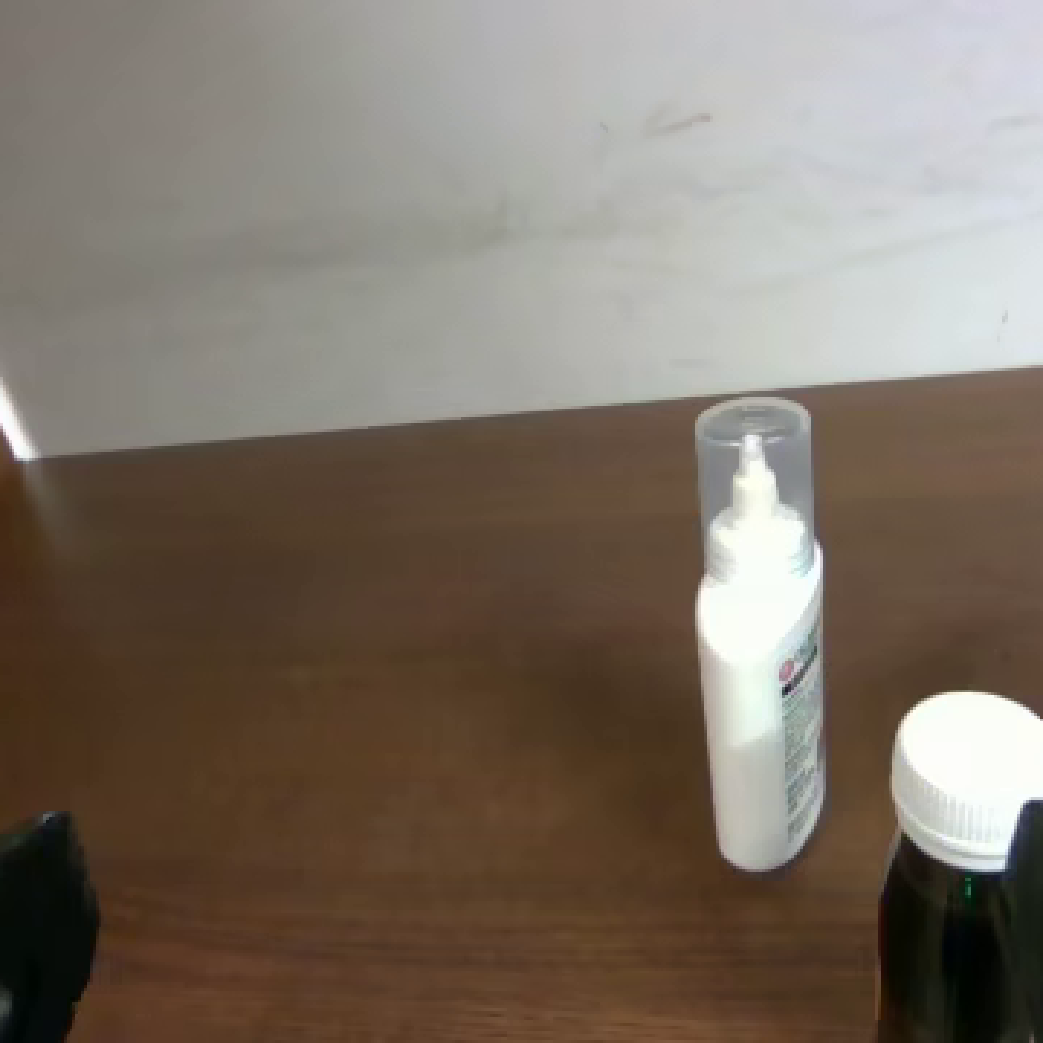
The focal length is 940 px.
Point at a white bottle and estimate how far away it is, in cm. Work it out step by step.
Pixel: (763, 583)
Endpoints: (699, 636), (821, 634)
Apparent span = sqrt((821 - 699)**2 + (636 - 634)**2) = 122 px
Actual span ~ 3.4 cm
Distance = focal length * actual span / apparent span = 940 * 3.4 / 122 = 26.2 cm
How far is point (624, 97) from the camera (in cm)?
54.9
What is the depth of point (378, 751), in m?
0.375
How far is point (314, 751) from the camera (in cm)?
38.2
